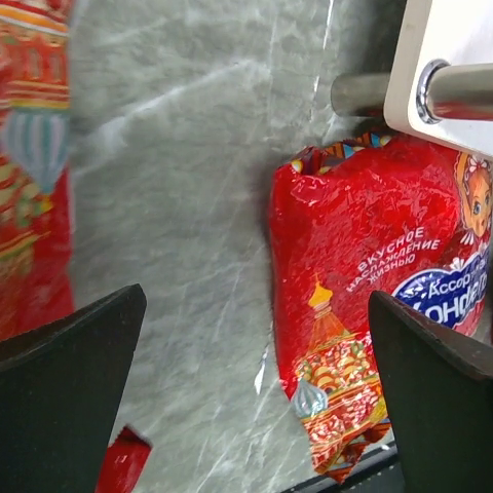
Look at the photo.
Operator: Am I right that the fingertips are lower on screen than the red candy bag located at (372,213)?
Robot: yes
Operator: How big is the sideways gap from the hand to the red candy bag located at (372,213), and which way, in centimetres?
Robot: 6.1 to the right
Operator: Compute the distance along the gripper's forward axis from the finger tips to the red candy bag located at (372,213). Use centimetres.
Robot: 7.5
